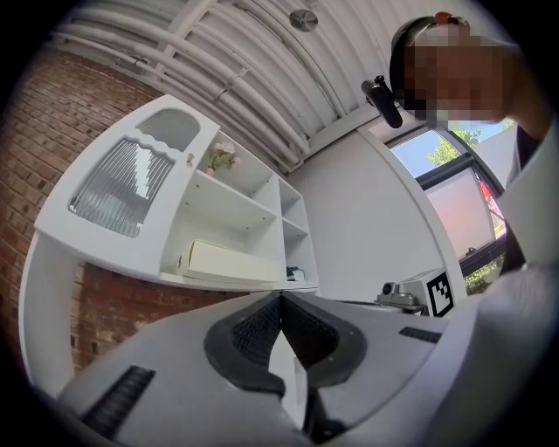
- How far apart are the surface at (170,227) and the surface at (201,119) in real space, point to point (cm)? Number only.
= 51.0
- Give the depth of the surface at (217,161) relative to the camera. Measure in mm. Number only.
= 535
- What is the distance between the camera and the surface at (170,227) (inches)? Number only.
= 10.0
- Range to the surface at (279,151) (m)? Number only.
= 1.325
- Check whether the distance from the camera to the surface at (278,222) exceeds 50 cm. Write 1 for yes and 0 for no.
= 1
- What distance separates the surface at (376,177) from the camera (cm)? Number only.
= 95.5
